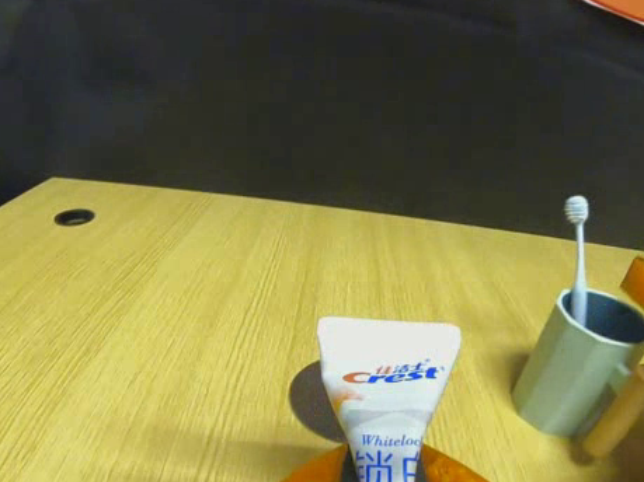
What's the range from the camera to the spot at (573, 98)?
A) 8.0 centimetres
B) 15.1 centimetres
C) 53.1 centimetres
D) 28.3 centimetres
C
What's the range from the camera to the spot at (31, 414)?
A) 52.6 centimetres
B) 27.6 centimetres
B
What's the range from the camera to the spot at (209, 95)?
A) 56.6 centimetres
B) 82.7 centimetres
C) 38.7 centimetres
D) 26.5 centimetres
A
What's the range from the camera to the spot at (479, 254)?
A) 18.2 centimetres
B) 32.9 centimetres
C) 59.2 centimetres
C
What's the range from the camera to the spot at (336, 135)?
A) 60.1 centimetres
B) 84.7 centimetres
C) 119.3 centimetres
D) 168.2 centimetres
A
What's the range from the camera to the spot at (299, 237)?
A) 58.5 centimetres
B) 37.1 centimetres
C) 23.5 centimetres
A
